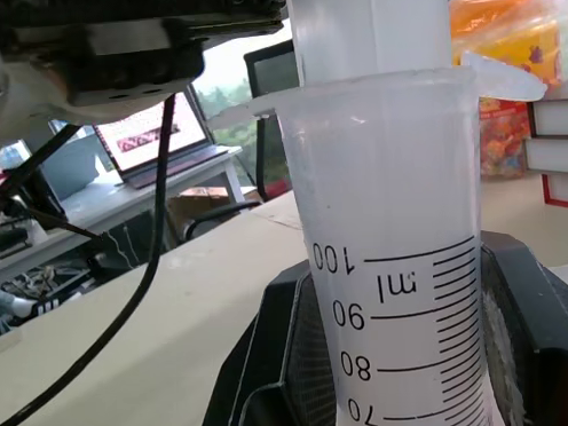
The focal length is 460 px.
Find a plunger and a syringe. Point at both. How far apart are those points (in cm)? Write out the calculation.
Plunger: pixel (367, 18), depth ~ 6.9 cm
Syringe: pixel (396, 294), depth ~ 7.5 cm
Difference across the image ~ 4.3 cm
Depth difference = 7.5 - 6.9 = 0.6 cm
Straight-line distance = sqrt(difference across the image**2 + depth difference**2) = sqrt(4.3**2 + 0.6**2) = 4.3 cm
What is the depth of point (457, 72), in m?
0.071
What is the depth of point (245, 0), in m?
0.126
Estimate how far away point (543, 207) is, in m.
0.406
